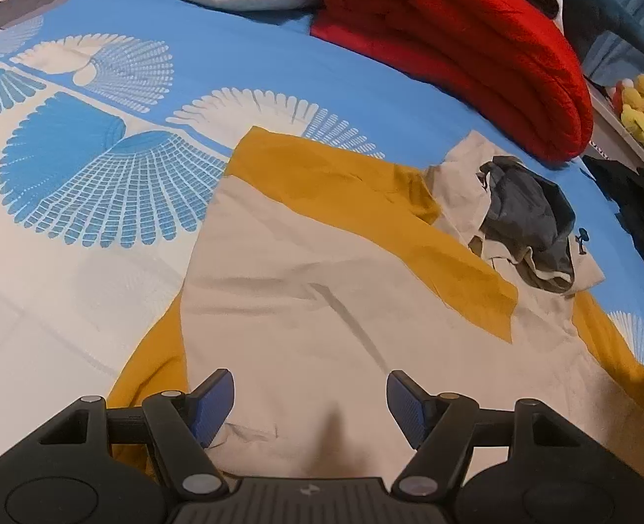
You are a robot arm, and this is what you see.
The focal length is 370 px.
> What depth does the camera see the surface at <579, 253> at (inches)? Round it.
15 inches, roughly.
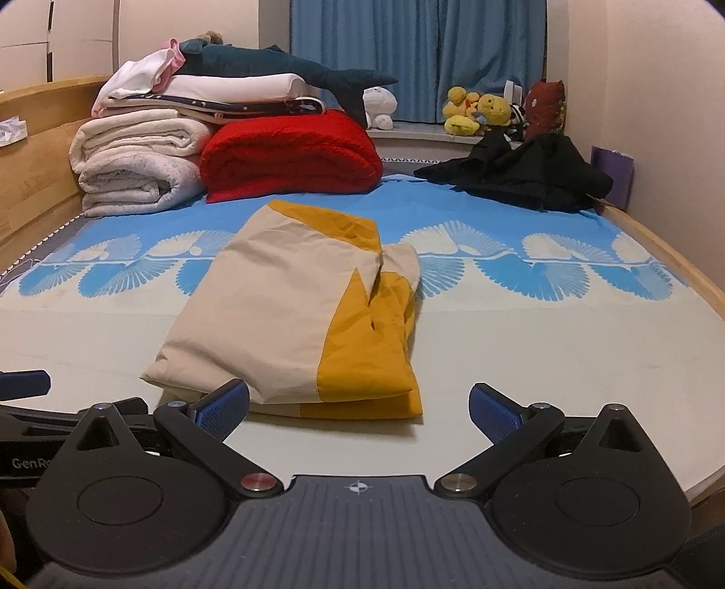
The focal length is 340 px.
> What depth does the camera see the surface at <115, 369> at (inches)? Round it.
16 inches, roughly.
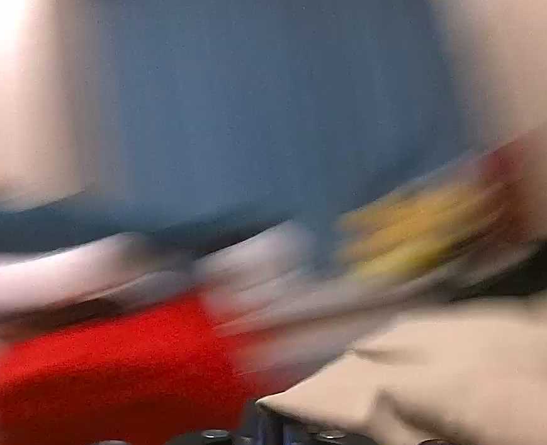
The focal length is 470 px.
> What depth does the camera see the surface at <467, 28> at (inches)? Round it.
61 inches, roughly.
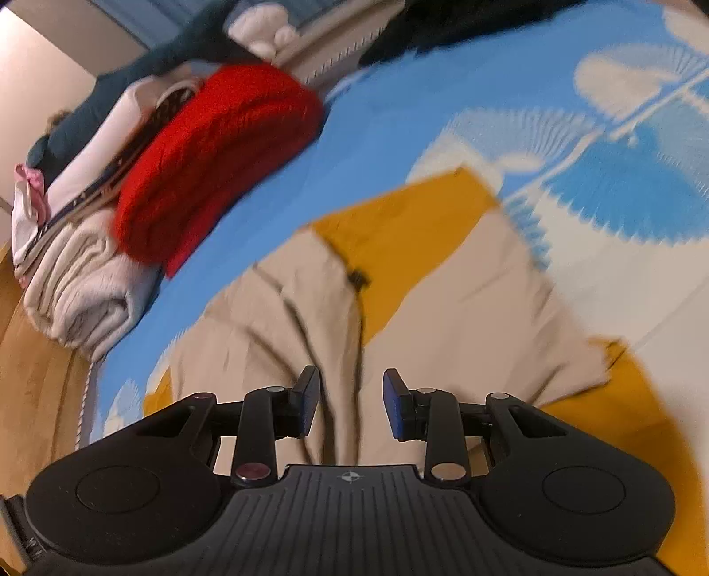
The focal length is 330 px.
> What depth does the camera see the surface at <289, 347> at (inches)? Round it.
13 inches, roughly.
